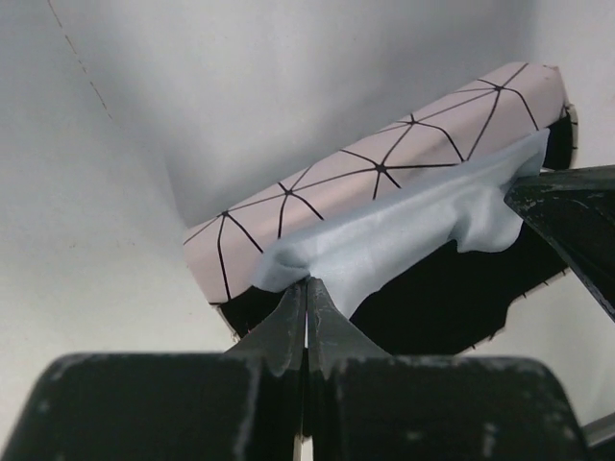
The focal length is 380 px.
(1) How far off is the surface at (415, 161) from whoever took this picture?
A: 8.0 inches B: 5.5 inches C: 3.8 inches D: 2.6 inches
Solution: B
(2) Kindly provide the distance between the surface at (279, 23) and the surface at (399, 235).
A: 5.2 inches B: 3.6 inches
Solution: B
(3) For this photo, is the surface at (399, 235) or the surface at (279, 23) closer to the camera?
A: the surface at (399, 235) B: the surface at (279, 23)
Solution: B
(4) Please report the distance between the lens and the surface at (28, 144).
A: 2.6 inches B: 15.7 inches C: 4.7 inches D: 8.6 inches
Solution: C
